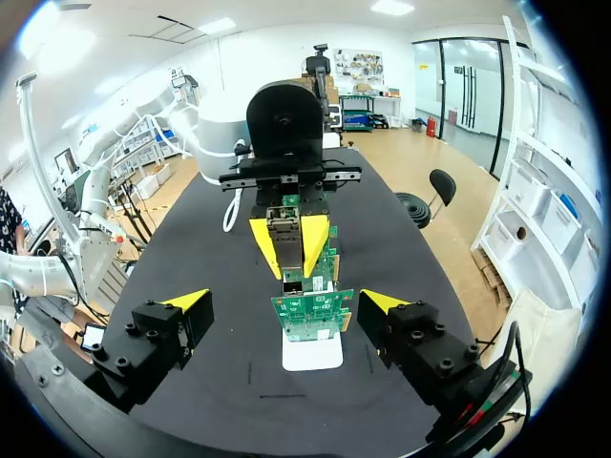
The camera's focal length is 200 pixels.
Input: Determine whether the green boards located at (311, 310) is positioned farther from the camera than the module located at (284, 239). Return a boolean.
Output: true
Input: Is the camera more than 0.16 metres away from the point at (409, 270)? Return a boolean.
Output: true
Input: Is the point at (392, 143) less than 2 metres out from the lens? Return a boolean.
Output: false
Input: Give an estimate of the distance between the point at (409, 270) and the green boards located at (311, 310). In meters, please. No need to be exact.
Output: 0.24 metres
Input: Distance from camera to the point at (403, 171): does it exceed 1 metre? Return a boolean.
Output: true
